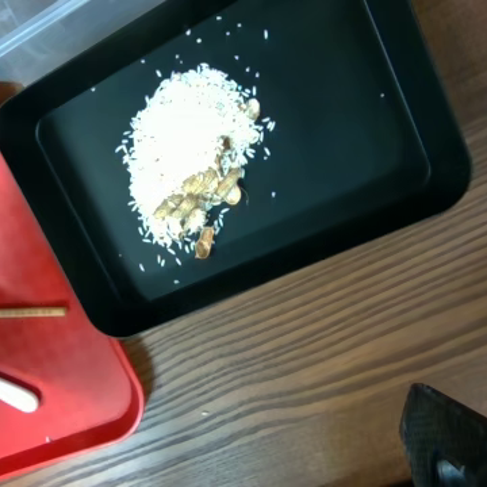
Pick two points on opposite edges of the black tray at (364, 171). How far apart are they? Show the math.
True span ≈ 27.0 cm
Edge pixels: (36, 213), (428, 56)
Apparent span = √((428 − 36)² + (213 − 56)²) = 422 px
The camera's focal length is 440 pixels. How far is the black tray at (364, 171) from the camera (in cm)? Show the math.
Distance from the camera = focal length × true span ÷ apparent span = 440 × 27.0 ÷ 422 = 28.2 cm
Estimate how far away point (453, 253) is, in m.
0.301
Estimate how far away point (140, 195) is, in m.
0.330
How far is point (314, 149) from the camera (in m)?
0.301
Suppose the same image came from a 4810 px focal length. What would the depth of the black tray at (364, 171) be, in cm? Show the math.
Distance from the camera = focal length × true span ÷ apparent span = 4810 × 27.0 ÷ 422 = 307.7 cm
